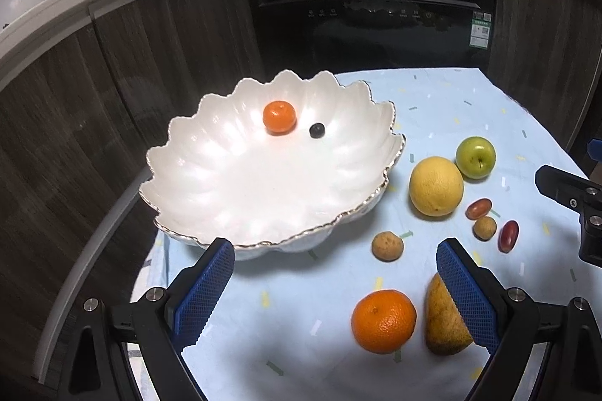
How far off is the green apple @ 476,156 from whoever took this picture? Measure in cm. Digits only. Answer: 25.1
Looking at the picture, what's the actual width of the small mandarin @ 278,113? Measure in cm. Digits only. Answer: 4.4
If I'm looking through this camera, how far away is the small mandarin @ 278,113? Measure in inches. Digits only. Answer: 13.1
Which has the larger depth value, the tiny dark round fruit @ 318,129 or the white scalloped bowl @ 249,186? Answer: tiny dark round fruit
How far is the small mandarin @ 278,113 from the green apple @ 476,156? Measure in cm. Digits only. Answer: 24.7
